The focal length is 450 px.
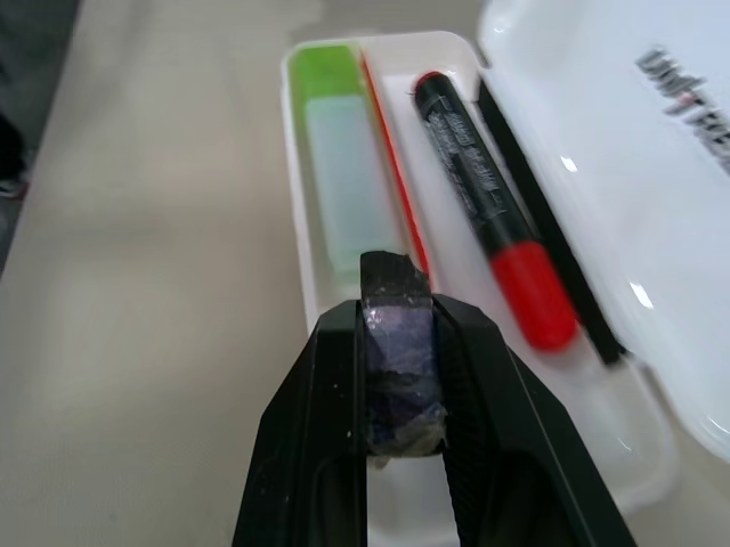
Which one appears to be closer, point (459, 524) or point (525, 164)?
point (459, 524)

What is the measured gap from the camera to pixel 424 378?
0.077 metres

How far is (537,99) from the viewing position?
197 mm

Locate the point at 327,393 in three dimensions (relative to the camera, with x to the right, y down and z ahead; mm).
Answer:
(-4, 17, 65)

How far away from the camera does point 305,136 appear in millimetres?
198

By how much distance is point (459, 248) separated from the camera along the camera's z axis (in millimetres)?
177

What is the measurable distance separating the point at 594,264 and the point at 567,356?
0.037 meters

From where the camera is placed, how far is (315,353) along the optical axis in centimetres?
7.1

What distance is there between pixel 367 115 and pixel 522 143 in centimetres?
6.8

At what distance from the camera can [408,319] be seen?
0.084m

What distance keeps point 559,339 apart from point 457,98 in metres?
0.116

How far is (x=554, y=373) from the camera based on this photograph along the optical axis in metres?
0.150

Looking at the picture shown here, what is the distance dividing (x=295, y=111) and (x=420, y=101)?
0.057 metres

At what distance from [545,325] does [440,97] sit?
4.39 inches

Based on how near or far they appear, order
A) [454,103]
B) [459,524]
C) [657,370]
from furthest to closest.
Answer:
[454,103] > [657,370] > [459,524]

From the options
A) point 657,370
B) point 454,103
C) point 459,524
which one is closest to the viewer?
point 459,524

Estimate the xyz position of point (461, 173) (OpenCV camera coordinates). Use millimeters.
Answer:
(42, -40, 183)

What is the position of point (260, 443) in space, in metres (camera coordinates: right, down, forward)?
(-0.014, 0.024, 0.063)

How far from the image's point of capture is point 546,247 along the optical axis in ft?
0.569

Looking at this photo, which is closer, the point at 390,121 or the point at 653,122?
the point at 653,122

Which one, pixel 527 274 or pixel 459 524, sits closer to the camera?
pixel 459 524

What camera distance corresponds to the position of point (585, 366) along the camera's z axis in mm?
150

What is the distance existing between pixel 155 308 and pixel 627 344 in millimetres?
169
